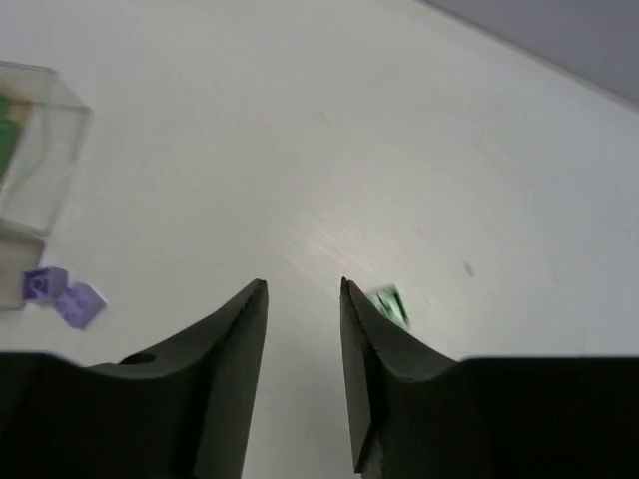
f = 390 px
the light purple brick at pixel (78, 304) distance from the green brick at pixel (384, 298) - 0.298 m
grip width for the light purple brick at pixel (78, 304) - 0.040 m
